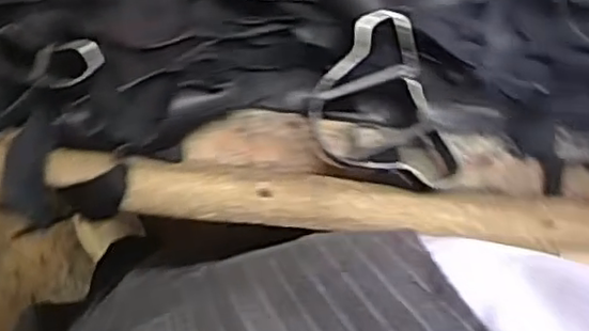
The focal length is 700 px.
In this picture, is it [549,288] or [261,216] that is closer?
[549,288]

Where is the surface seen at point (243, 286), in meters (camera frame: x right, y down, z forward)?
(-0.025, 0.056, 0.333)

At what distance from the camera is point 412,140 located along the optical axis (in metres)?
0.562

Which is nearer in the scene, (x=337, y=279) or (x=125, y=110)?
(x=337, y=279)

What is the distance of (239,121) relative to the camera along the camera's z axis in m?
0.536

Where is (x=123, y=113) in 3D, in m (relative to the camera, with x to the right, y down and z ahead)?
(-0.128, -0.039, 0.510)

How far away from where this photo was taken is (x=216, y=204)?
49.1 centimetres

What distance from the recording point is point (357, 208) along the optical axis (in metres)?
0.501

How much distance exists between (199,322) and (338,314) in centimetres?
7.2

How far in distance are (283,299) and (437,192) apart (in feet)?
0.819

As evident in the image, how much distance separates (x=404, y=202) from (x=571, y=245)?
11.3 cm

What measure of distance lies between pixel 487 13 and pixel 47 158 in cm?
35.0

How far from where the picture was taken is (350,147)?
548 millimetres

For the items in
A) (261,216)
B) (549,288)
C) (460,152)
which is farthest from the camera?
(460,152)

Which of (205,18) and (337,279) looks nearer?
(337,279)

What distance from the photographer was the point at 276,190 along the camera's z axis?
0.498 meters

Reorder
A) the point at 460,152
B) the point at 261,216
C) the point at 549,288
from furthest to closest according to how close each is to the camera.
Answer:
the point at 460,152
the point at 261,216
the point at 549,288

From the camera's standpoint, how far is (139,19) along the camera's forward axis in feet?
1.684

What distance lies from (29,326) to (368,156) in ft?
1.395

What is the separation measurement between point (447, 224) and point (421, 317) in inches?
9.31

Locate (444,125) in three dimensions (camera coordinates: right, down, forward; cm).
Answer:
(11.6, -3.3, 57.1)

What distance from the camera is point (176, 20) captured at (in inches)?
20.47

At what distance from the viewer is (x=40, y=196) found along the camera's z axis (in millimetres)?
470
